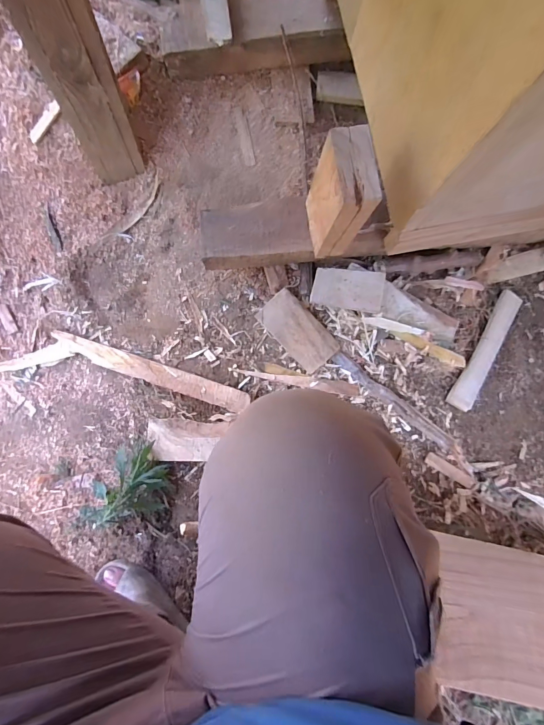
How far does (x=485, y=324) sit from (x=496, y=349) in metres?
0.06

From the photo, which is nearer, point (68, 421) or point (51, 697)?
point (51, 697)

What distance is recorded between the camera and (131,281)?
86.8cm

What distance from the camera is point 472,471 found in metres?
0.74

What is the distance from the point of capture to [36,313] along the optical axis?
0.92 meters

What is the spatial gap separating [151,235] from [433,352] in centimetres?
70.0

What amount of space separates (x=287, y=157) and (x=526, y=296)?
0.63 metres

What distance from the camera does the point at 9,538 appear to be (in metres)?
0.40

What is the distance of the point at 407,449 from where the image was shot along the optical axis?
0.74 metres

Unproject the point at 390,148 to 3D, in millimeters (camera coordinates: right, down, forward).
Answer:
(209, -381, 623)

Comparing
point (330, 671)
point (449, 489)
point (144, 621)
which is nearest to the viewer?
point (330, 671)

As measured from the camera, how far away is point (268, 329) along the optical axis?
0.76 meters

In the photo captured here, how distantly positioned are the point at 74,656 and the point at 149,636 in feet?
0.26

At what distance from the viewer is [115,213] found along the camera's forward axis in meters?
0.86

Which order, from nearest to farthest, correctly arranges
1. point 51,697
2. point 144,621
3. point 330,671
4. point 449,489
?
point 330,671, point 51,697, point 144,621, point 449,489

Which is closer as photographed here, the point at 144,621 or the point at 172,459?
the point at 144,621

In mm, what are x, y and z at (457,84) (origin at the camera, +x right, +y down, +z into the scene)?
(231, -347, 437)

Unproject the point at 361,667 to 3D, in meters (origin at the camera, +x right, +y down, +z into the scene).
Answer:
(0.070, 0.239, 0.282)

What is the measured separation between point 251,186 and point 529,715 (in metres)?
1.15

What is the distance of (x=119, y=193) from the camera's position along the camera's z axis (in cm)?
84.9

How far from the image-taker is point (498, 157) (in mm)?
476

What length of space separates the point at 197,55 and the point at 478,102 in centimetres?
64.4

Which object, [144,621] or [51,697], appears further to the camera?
[144,621]
